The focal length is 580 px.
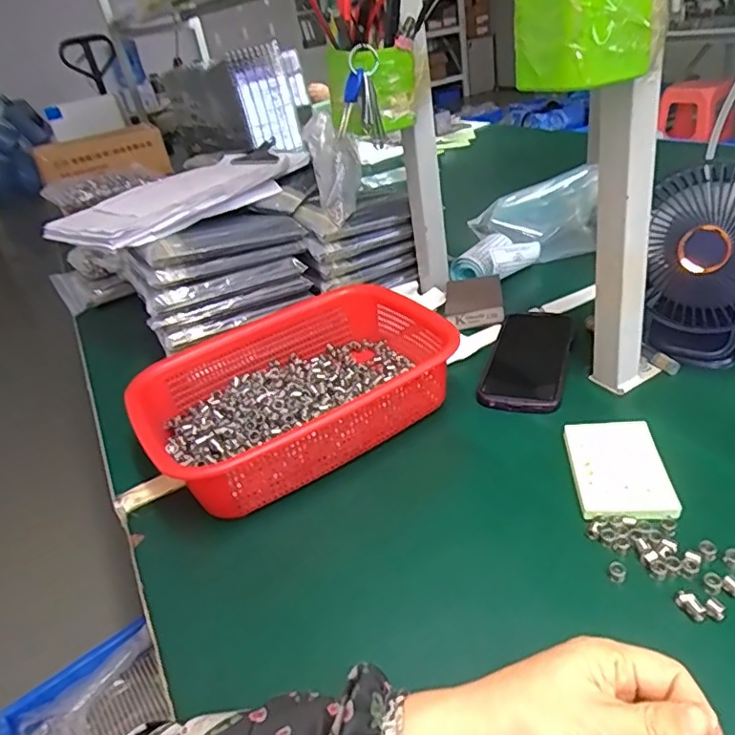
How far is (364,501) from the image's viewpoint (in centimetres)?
49.8

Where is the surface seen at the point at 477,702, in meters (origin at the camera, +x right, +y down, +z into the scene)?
(0.050, 0.150, 0.265)

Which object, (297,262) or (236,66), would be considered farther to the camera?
(236,66)

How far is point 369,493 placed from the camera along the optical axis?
0.501 meters

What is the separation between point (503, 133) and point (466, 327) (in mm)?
1377

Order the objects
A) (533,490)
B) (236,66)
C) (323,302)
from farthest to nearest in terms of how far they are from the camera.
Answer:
(236,66) > (323,302) > (533,490)

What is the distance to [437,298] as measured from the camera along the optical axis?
74.4 cm

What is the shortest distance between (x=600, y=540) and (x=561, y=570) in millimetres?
35

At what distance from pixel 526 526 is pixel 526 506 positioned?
0.018 meters

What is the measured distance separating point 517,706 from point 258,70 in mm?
1881

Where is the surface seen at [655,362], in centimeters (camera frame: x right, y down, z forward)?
(28.6, -0.6, 56.0)

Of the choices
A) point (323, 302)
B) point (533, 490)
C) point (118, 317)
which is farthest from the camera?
point (118, 317)

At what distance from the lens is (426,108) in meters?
0.653

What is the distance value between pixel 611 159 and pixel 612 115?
0.034 metres

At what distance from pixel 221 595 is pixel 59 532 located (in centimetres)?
154.2

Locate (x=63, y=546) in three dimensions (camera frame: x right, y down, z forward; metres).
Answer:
(-0.871, 0.511, 1.719)

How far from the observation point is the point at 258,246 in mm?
707

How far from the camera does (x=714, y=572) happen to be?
36.8 centimetres

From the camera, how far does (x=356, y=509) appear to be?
1.623 feet

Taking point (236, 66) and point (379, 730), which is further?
point (236, 66)

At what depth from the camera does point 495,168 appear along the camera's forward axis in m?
1.925

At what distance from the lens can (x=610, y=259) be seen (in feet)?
1.569
